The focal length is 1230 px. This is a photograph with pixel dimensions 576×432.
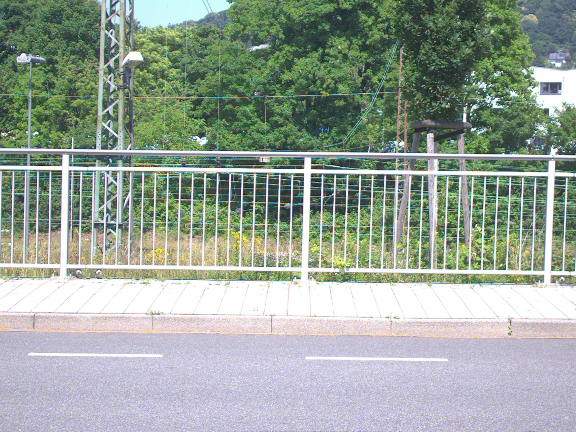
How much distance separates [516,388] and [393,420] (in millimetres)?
1342

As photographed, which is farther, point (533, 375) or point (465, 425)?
point (533, 375)

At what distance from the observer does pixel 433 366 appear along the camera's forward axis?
8.33m

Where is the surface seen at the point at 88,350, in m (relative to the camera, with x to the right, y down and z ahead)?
(-1.41, 0.95, 8.72)

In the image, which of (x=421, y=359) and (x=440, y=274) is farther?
(x=440, y=274)

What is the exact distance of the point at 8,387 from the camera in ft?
24.1

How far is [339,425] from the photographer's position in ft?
21.0

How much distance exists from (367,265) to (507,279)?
4.59 feet

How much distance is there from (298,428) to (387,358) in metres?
2.46

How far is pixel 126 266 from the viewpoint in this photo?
13.2 meters

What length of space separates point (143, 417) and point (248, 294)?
4700 mm

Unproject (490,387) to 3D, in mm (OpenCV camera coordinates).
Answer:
(1235, 1040, 7516)

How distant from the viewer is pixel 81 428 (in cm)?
621

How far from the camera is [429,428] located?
632cm

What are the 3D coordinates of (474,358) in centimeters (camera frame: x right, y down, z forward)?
(131, 99, 864)

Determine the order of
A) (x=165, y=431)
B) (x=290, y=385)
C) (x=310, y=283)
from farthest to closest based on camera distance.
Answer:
(x=310, y=283)
(x=290, y=385)
(x=165, y=431)

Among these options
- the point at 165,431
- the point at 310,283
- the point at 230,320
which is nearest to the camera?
the point at 165,431

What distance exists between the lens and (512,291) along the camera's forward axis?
37.7ft

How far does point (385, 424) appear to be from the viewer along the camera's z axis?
253 inches

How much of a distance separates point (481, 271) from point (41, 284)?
4840 mm

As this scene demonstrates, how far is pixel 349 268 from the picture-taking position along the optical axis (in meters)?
13.2

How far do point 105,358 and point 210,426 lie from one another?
2310mm

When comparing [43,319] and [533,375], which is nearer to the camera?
[533,375]
